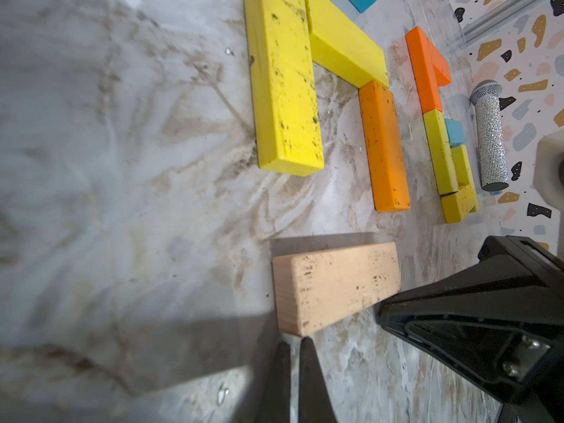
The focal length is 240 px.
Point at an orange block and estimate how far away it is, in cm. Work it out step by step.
Pixel: (384, 146)
Edge pixels: (374, 80), (394, 212)
Apparent size = √((394 - 374)² + (212 - 80)²) = 134 px
Real size ≈ 8.9 cm
Depth = focal length · real size / apparent size = 240 · 8.9 / 134 = 15.9 cm
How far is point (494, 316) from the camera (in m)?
0.12
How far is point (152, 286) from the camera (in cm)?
7.2
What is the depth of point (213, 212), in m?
0.09
